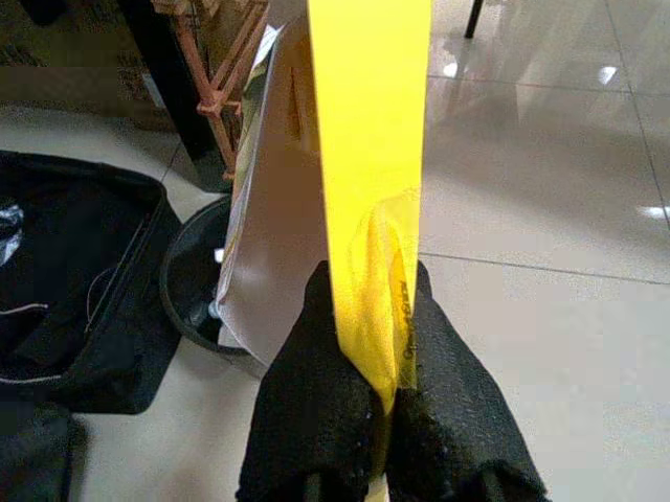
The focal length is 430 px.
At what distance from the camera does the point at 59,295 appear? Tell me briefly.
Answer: Depth: 0.597m.
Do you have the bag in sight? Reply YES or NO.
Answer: YES.
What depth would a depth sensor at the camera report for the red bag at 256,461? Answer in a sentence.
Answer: I don't see a red bag.
